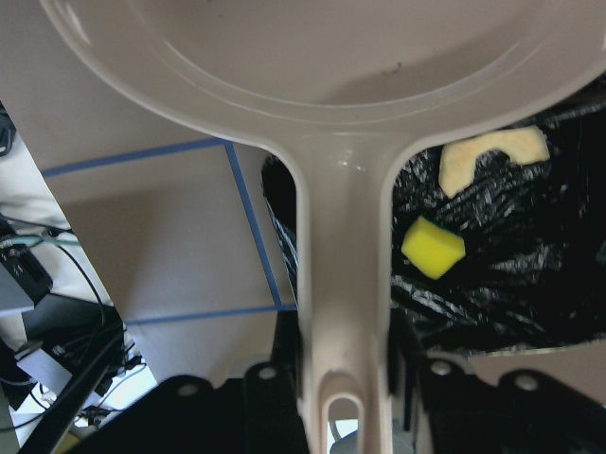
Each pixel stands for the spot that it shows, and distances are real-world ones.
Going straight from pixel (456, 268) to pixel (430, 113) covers 35.6 cm.
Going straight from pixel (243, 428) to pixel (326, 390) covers 6.6 cm.
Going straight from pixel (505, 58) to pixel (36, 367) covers 81.6 cm.
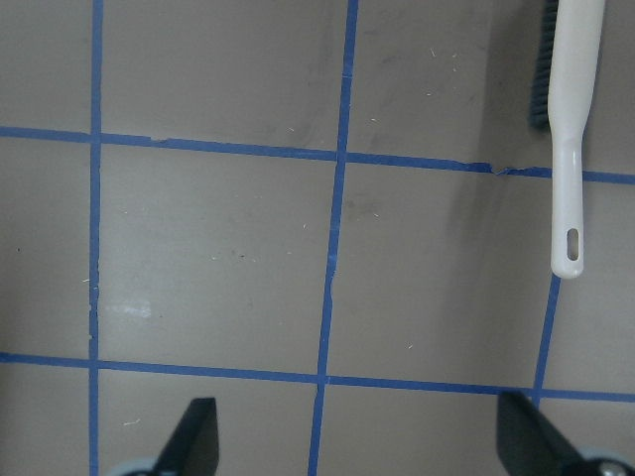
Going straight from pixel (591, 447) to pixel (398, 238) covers 33.3 cm.
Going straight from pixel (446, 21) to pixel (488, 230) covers 21.0 cm.
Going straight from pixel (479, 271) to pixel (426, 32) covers 24.5 cm.
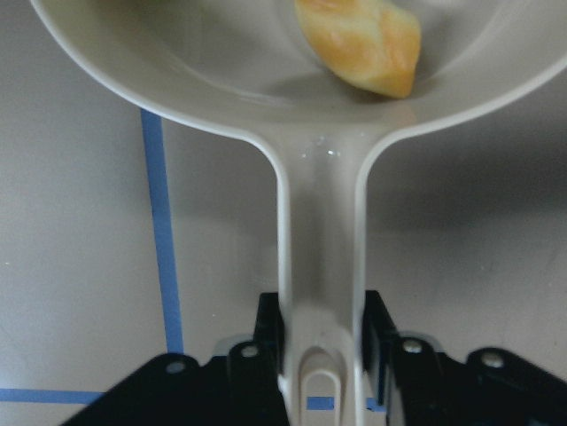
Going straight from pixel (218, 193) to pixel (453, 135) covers 11.5 cm.
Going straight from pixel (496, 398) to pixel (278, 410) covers 5.6 cm.
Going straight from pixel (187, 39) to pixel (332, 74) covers 6.5 cm.
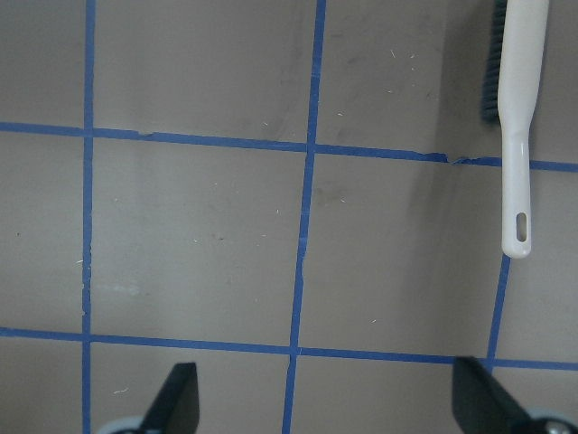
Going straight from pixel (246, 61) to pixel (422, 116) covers 20.0 cm.
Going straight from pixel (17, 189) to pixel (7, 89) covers 10.9 cm.
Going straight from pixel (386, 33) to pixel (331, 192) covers 17.8 cm.
